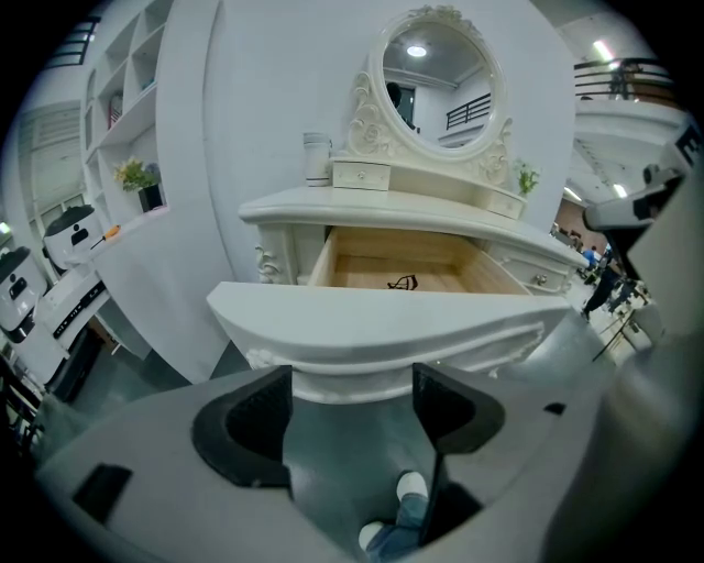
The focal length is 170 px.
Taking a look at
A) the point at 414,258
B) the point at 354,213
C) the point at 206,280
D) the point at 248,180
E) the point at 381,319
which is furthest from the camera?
the point at 206,280

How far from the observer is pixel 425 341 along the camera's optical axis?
0.282 feet

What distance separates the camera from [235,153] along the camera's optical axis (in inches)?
19.49

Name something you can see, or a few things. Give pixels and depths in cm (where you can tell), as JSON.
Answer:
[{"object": "oval mirror", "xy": [435, 83]}, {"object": "small black clip", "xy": [402, 283], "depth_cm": 31.5}]

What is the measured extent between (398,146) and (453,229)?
445mm

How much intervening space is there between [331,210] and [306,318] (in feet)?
0.59

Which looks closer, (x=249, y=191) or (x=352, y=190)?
(x=352, y=190)

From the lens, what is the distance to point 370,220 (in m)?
0.23

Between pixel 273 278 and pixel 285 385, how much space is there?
293 mm

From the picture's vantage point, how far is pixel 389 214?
22.6 cm

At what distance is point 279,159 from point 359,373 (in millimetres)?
746

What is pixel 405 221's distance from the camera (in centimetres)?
23.1

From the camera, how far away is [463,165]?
47.8 centimetres

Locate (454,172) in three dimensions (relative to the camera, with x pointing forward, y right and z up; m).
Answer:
(0.495, 0.378, 0.414)

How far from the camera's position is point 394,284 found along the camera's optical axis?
1.018 feet

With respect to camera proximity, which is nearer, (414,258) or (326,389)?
(326,389)

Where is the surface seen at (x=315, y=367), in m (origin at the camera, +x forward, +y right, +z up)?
(0.083, -0.021, -0.047)

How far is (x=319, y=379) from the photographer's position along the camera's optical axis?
90mm
